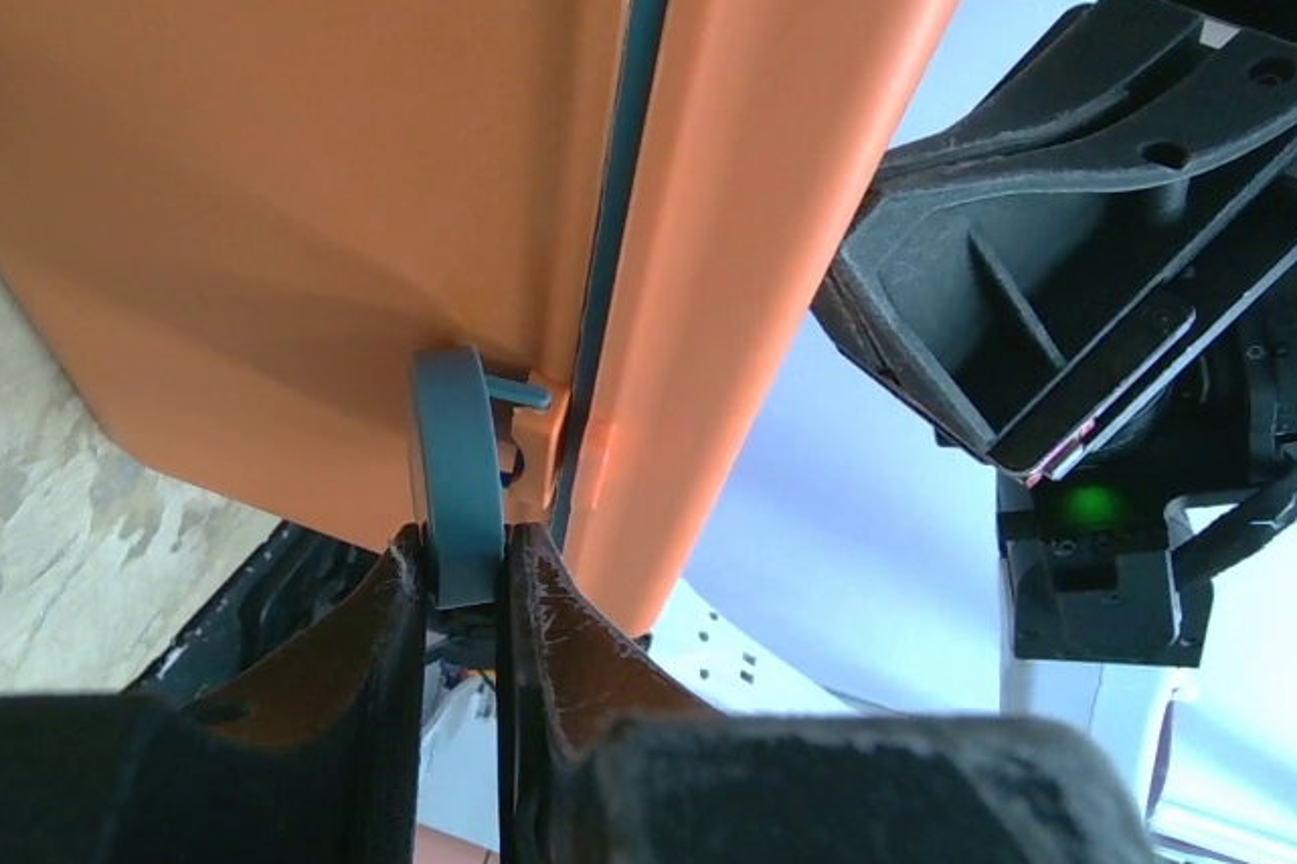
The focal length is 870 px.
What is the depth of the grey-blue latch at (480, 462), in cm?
12.6
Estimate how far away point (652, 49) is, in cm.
9.0
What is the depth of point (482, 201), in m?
0.114
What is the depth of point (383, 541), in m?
0.212
